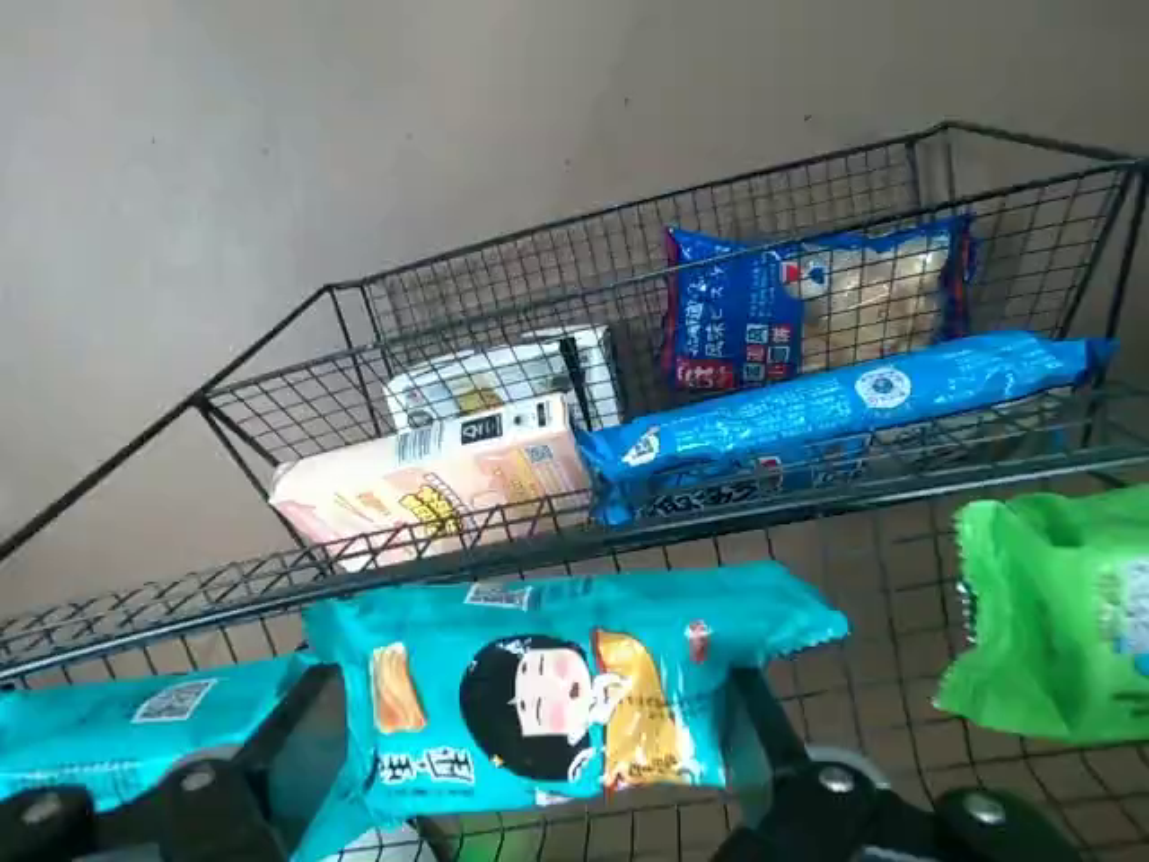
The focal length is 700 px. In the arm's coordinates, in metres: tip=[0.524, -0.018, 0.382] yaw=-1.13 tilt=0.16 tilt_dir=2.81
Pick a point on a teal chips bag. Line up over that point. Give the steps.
Teal chips bag: pixel (575, 692)
Spot straight below the gripper: (538, 677)
Error right in the picture ≈ 0.009 m
Error up in the picture ≈ 0.003 m
Picture right, in the arm's axes = (cos(yaw), sin(yaw)) = (cos(-1.13), sin(-1.13)) = (0.427, -0.904)
Picture up, in the arm's axes = (-sin(yaw), cos(yaw)) = (0.904, 0.427)
Move = error right × picture right + error up × picture up = 0.009 × (0.427, -0.904) + 0.003 × (0.904, 0.427) = (0.007, -0.007) m
Goal = tip + move = (0.524, -0.018) + (0.007, -0.007) = (0.531, -0.025) m
Length of the move = √(0.007² + (-0.007)²) = 0.010 m
Already lined up (within 0.02 m)? 0.010 < 0.02, so yes
